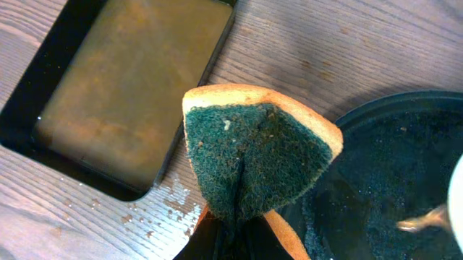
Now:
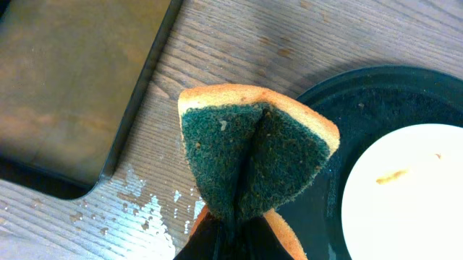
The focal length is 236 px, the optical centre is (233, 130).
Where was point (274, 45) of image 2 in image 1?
[315, 68]
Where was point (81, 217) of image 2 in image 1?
[130, 219]
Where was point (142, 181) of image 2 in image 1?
[186, 190]
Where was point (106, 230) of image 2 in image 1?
[152, 233]
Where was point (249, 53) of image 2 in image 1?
[291, 76]
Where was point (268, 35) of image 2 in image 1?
[310, 59]
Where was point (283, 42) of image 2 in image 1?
[324, 66]
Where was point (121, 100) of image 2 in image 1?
[172, 114]
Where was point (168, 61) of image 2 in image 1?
[216, 81]
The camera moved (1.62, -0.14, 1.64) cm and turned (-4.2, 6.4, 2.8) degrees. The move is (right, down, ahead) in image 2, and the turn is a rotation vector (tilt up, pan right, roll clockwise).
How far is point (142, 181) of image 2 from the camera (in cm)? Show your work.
Match in image 1: (186, 190)
Lens distortion: small
Without the rotation = (186, 190) rotated by (4.2, -6.4, -2.8) degrees = (162, 176)
Parallax in x = 162 - 142 = 20 px
Pixels from centre = 162 - 233 = -71 px
Depth = (focal length * move right - pixels from centre * move ahead) / parallax = (236 * 1.62 - (-71) * 1.64) / 20 = (382.32 - (-116.44)) / 20 = 498.76 / 20 = 24.9 cm
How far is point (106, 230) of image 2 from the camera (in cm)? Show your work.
Match in image 1: (152, 233)
Lens distortion: small
Without the rotation = (152, 233) rotated by (4.2, -6.4, -2.8) degrees = (129, 222)
Parallax in x = 129 - 106 = 23 px
Pixels from centre = 129 - 233 = -104 px
Depth = (focal length * move right - pixels from centre * move ahead) / parallax = (236 * 1.62 - (-104) * 1.64) / 23 = (382.32 - (-170.56)) / 23 = 552.88 / 23 = 24.0 cm
